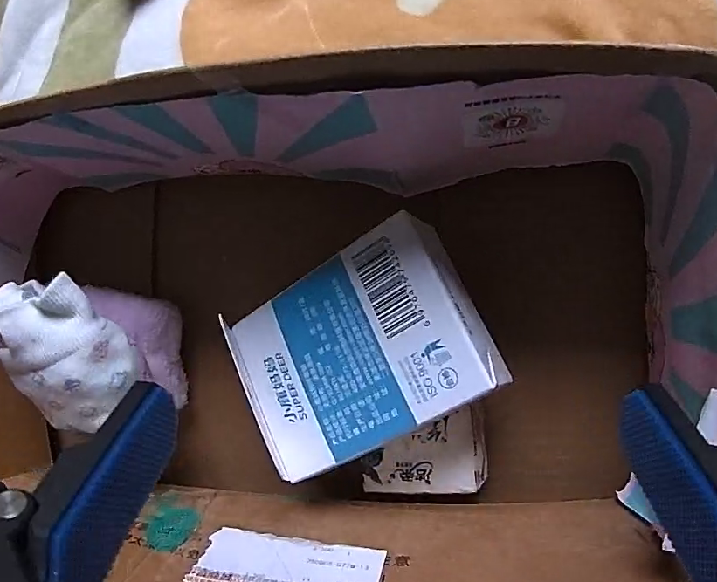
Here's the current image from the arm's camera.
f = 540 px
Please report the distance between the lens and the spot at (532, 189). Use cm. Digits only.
20.1
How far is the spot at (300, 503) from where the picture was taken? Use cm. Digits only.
21.0
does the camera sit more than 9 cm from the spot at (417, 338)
yes
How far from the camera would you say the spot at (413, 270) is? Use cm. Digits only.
17.4
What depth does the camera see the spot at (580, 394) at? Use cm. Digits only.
19.4
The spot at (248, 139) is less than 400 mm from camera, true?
yes
